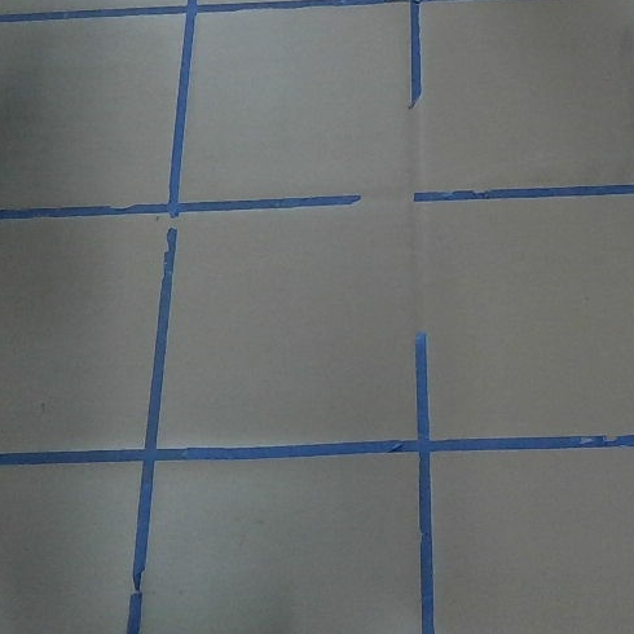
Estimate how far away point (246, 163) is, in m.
0.909
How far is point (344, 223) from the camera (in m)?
0.874
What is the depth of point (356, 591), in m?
0.740
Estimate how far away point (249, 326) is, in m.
0.839
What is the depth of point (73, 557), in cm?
76.4
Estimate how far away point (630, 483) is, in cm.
76.6
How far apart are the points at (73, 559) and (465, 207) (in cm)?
46.5
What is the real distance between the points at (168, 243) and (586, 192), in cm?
40.8
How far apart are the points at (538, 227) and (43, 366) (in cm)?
48.0
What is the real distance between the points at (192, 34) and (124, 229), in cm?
23.4
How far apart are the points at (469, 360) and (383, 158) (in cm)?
22.2
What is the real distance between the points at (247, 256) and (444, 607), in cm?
35.9
